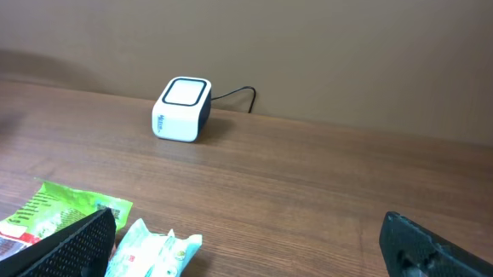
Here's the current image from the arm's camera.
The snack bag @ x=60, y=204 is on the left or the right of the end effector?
Left
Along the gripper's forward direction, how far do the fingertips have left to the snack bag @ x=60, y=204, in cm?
~16.9 cm
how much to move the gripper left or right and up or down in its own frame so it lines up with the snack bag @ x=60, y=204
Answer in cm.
Left: 21.3 cm, then down: 14.2 cm
